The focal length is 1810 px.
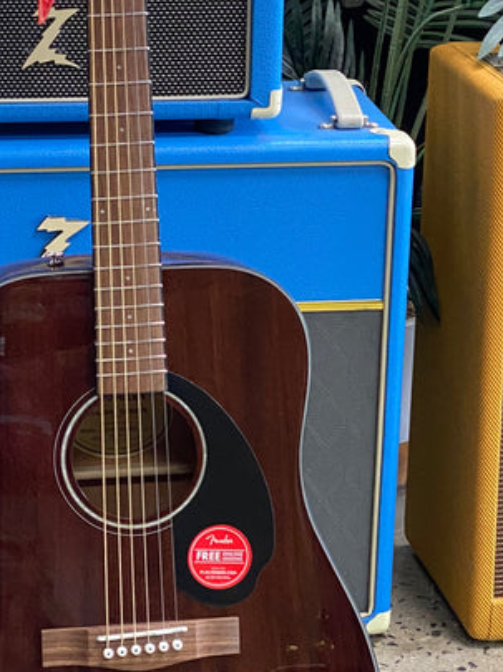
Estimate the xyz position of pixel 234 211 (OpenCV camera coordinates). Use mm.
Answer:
(-20, -151, 2189)

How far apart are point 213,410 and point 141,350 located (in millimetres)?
94

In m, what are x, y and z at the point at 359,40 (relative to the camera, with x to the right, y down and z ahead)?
(0.17, -0.46, 2.82)

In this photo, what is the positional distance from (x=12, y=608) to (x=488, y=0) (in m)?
1.18

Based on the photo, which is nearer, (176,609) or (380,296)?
(176,609)

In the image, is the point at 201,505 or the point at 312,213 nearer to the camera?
the point at 201,505

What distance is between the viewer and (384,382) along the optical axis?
2283 mm

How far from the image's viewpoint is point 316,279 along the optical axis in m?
2.23

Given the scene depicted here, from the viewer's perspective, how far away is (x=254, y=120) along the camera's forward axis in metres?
2.24

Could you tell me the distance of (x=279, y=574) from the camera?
5.65 feet

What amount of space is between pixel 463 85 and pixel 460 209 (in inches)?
6.2

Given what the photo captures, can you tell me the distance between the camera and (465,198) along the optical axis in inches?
90.7

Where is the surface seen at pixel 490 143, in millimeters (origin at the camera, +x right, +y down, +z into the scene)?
(289, -233, 2205)

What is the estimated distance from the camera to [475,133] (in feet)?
7.42

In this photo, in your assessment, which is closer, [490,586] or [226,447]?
[226,447]

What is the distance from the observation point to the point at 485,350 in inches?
88.5

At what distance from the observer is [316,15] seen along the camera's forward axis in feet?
8.59

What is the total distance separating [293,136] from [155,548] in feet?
2.26

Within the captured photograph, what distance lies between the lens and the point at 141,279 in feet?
5.42

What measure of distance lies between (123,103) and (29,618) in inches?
19.2
